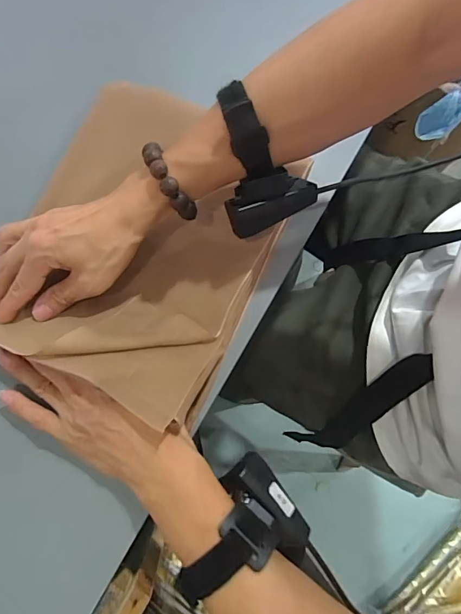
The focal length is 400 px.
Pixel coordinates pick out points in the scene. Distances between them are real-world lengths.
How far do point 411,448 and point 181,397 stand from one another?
0.272m

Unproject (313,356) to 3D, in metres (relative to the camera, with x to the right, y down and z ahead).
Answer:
(0.097, 0.061, 0.517)

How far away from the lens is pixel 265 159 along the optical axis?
1.005 feet

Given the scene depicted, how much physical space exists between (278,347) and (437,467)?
20.3cm

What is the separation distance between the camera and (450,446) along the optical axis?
1.256ft

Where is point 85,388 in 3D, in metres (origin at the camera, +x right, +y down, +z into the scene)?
(-0.116, 0.064, 0.307)

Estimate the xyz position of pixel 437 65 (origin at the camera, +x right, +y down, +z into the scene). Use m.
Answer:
(0.129, -0.155, 0.272)

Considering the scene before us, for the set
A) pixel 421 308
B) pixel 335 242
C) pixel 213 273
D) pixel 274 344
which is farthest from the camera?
pixel 335 242

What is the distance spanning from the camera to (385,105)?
0.961ft

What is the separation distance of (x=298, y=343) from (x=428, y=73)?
32.1cm

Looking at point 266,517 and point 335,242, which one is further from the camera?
point 335,242

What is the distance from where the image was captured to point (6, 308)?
329 millimetres

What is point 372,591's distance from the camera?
0.932 meters

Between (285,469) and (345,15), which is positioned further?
(285,469)

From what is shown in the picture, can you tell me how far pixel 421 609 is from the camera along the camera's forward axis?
2.881 ft

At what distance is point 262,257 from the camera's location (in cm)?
36.8

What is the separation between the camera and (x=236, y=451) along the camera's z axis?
0.980 meters

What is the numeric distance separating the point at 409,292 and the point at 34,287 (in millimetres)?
378

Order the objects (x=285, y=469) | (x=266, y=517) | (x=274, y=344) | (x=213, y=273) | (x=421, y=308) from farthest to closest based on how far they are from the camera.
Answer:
(x=285, y=469) → (x=274, y=344) → (x=421, y=308) → (x=213, y=273) → (x=266, y=517)

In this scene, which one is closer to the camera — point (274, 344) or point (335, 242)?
point (274, 344)

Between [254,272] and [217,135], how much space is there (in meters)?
0.122

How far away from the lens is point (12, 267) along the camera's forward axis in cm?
31.8

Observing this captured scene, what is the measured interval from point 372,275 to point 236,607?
0.382 meters
